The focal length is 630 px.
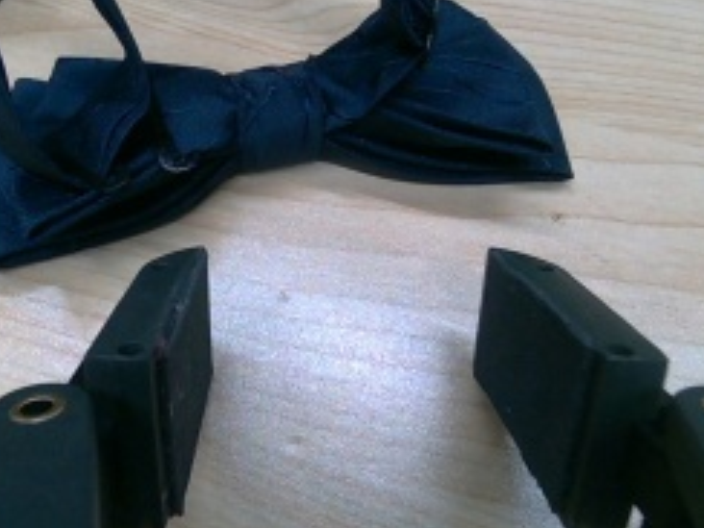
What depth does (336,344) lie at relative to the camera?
112 millimetres

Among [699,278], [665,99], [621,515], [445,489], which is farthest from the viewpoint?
[665,99]

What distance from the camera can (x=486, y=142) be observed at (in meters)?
0.123

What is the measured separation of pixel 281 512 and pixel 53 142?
76 mm

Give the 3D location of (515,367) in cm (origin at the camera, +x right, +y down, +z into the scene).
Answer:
(2.2, 1.4, 8.6)

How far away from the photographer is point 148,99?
10.9 centimetres

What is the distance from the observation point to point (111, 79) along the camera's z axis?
118mm

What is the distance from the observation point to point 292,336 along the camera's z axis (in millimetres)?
112

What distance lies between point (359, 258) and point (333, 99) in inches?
1.21

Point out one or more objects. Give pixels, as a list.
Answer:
- bow tie (287, 125)

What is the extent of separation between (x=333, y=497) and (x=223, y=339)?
0.033 metres

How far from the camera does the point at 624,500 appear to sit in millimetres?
73

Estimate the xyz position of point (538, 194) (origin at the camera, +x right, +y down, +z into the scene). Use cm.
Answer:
(3.8, -1.4, 13.3)

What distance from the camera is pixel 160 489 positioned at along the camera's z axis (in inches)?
2.65

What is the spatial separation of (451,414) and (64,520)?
0.072 metres

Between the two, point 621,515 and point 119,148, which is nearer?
point 621,515

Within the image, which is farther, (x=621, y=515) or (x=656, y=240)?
(x=656, y=240)

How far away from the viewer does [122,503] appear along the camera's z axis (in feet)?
0.221
